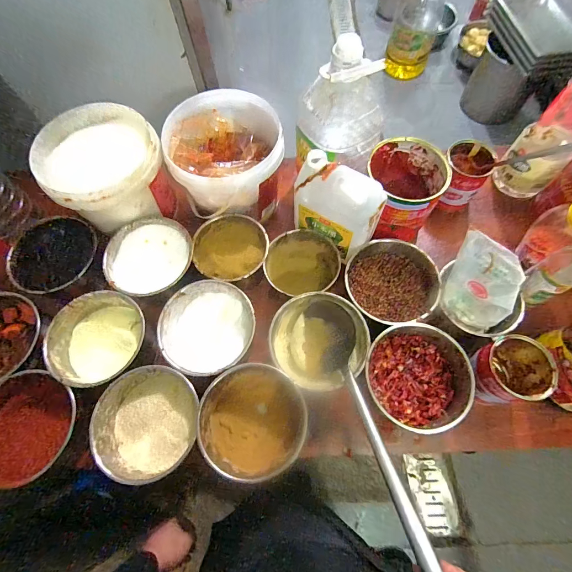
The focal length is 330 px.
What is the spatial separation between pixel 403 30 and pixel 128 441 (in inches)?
107.12

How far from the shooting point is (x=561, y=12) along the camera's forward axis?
5.484ft

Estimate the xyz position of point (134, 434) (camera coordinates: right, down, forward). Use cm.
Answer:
(-26.2, 25.7, 57.0)

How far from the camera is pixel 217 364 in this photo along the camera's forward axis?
2.015 feet

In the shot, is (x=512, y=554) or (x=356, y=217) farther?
(x=512, y=554)

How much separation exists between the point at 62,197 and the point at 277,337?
1.540 feet

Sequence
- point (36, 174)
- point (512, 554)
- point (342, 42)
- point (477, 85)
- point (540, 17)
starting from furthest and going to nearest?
point (477, 85) > point (540, 17) > point (512, 554) > point (36, 174) > point (342, 42)

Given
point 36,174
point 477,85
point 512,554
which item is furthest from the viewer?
point 477,85

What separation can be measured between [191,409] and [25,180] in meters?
0.602

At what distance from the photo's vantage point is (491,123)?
205.7 centimetres

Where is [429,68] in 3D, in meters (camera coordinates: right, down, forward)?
(0.992, -1.508, 2.279)

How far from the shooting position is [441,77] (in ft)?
7.430

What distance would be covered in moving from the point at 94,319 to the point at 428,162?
0.749m

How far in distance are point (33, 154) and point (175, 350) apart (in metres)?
0.477

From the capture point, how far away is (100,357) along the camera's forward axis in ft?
2.115

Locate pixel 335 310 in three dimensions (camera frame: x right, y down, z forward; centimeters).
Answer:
(9.1, 4.5, 60.2)

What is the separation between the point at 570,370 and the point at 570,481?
1.217m

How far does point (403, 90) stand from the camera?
2.327 metres

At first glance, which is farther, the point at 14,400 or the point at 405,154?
the point at 405,154

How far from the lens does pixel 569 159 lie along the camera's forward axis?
2.233 feet

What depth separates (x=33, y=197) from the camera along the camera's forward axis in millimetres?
728

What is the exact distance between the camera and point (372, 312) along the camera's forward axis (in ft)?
2.146
